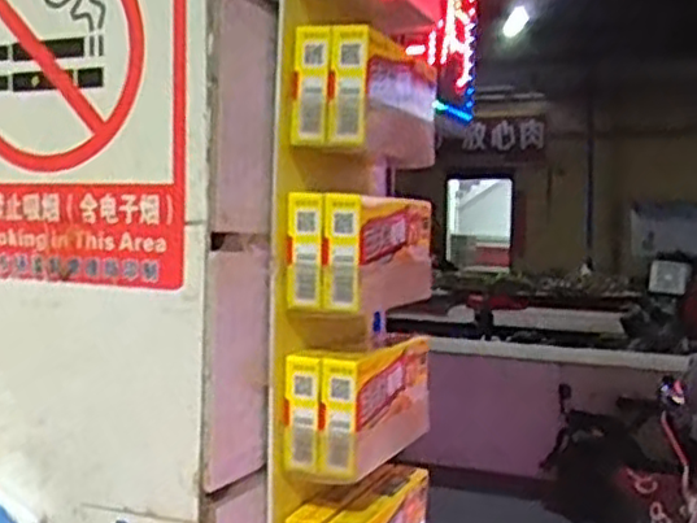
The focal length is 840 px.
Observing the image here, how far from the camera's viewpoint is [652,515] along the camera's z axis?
2.024 m

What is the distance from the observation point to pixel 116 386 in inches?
19.59

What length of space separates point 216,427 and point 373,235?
0.156m

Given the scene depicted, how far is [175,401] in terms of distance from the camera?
1.578 ft

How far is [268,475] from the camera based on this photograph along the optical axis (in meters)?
0.531

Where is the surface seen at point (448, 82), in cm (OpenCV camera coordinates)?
(19.7, -35.4, 165.4)

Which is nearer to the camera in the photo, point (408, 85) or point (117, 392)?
point (117, 392)

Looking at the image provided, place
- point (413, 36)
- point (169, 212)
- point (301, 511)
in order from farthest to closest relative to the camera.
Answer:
point (413, 36) → point (301, 511) → point (169, 212)

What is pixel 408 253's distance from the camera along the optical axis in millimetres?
602

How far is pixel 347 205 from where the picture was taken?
0.517 m

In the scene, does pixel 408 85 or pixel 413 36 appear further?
pixel 413 36

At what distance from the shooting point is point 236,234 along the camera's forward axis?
0.489 metres

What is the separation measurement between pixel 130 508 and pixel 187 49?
270 mm

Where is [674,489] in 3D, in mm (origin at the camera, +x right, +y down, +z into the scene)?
(778, 546, 2010)

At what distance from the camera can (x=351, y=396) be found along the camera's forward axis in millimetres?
519

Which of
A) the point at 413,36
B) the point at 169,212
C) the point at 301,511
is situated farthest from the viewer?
the point at 413,36

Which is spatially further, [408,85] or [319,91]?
[408,85]

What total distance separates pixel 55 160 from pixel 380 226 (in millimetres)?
208

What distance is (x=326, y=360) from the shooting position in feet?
1.731

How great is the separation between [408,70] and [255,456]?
0.279m

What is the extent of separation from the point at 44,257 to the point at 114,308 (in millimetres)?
65

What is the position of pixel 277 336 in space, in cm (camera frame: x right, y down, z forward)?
(-4.5, 4.8, 53.1)

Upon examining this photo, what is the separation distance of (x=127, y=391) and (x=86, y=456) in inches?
2.10
